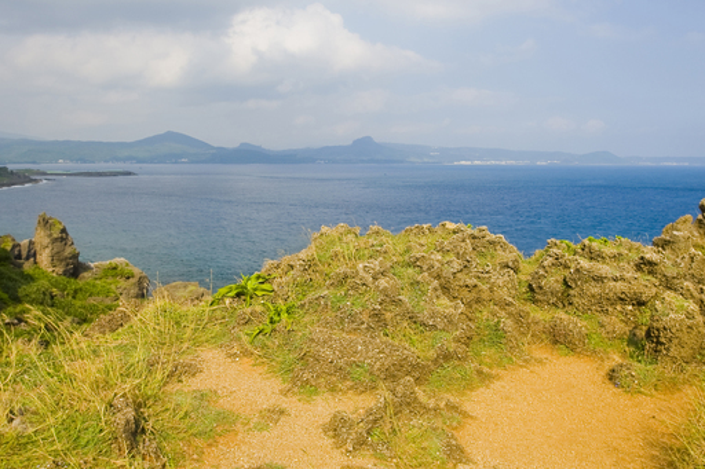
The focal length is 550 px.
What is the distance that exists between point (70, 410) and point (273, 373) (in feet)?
8.78

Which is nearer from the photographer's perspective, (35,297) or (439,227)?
(439,227)

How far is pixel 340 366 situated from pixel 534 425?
2.54 meters

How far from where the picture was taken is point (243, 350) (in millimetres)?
8513

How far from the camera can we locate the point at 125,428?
5654 mm

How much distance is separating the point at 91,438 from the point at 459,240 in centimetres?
838

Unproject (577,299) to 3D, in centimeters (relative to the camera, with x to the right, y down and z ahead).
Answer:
(392, 112, 985)

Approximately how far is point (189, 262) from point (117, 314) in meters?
31.3

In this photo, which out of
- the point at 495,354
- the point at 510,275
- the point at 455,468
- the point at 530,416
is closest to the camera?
the point at 455,468

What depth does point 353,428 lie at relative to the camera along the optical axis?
6319 mm

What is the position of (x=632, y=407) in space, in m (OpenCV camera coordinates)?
(3.55, 2.19, 7.27)

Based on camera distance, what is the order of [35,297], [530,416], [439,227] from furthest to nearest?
[35,297]
[439,227]
[530,416]

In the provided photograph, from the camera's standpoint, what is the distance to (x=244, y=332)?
29.4 ft

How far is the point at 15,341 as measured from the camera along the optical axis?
26.2ft

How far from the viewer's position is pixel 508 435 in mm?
6565

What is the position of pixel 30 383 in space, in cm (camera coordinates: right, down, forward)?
(-392, 180, 679)

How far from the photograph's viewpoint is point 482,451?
244 inches

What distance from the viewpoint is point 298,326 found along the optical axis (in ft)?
29.5

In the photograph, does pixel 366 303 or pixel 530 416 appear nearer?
pixel 530 416

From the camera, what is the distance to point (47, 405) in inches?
242

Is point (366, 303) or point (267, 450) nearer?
point (267, 450)

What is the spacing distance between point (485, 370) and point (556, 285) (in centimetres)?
296

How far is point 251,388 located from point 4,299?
1408cm
